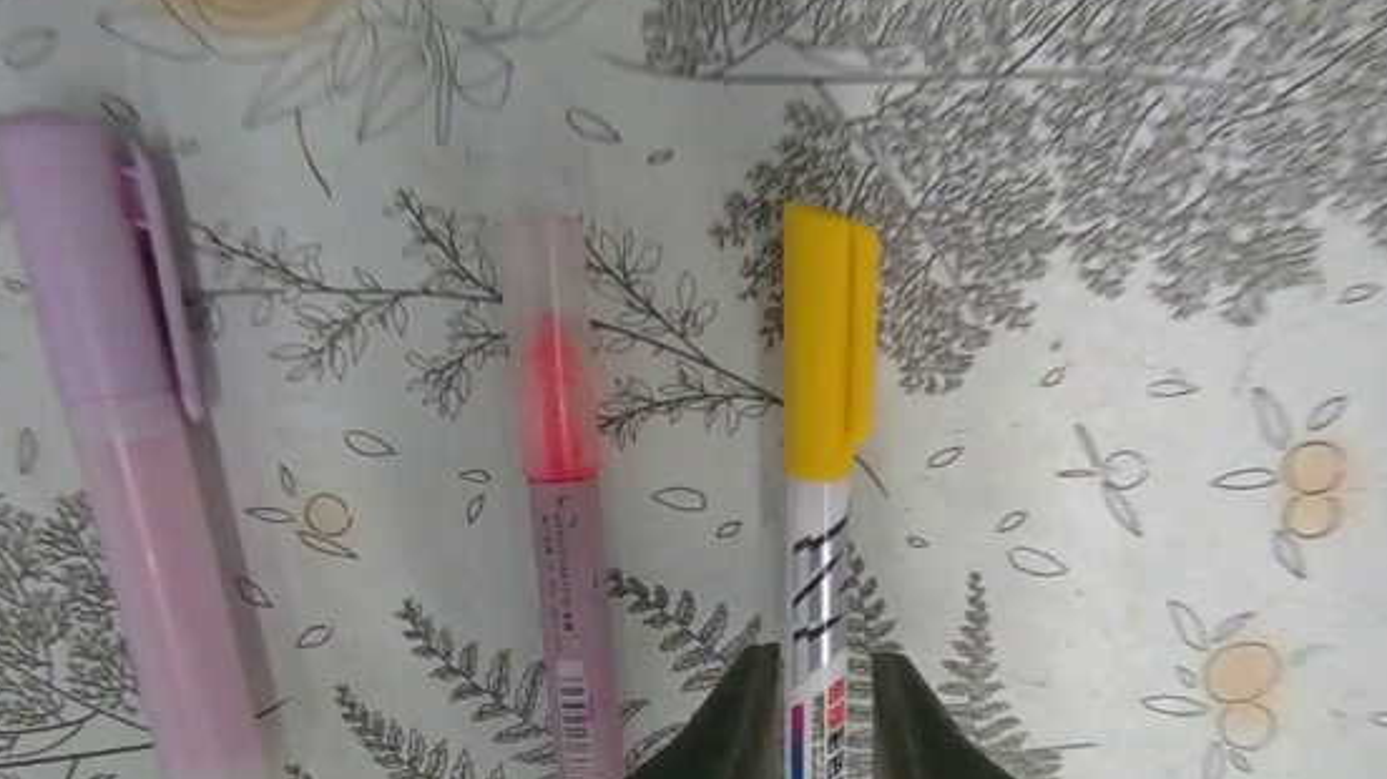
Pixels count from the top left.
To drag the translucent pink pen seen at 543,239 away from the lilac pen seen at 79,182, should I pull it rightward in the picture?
yes

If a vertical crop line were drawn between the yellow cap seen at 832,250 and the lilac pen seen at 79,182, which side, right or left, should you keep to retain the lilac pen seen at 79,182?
left

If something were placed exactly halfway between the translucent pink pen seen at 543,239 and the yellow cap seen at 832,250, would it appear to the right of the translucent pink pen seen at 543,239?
yes

